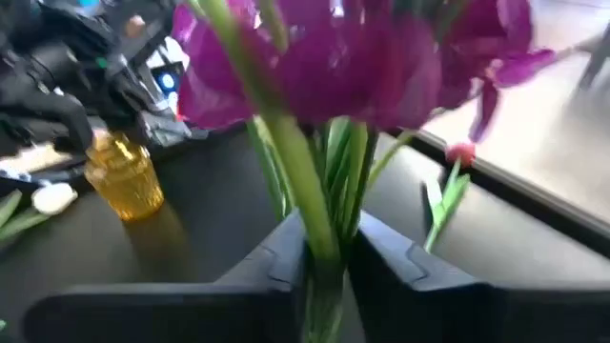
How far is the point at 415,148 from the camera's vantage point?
1.584ft

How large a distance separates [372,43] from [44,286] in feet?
1.438

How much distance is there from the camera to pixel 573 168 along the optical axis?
160.0 cm

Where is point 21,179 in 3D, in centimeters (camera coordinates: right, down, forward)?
(-38.1, 1.5, 41.3)

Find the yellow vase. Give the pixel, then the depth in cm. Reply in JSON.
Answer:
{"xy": [125, 176], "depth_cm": 37.1}

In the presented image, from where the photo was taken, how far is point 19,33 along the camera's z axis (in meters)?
0.303

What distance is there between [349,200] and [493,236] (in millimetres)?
333

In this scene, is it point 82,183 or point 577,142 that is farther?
point 577,142

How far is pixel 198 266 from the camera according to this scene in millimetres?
349

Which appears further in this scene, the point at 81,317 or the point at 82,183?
the point at 82,183

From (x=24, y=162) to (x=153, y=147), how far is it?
23.1 centimetres

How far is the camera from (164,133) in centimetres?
52.3

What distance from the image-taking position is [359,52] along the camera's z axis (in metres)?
0.065

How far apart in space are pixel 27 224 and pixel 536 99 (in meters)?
2.696

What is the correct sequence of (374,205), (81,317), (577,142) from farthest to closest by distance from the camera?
1. (577,142)
2. (374,205)
3. (81,317)

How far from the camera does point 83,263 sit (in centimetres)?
36.2

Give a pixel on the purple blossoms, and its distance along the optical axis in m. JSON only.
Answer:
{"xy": [353, 67], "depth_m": 0.065}

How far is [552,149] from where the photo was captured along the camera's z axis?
5.662 ft

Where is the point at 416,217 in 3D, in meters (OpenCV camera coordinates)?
(0.136, 0.060, 0.376)
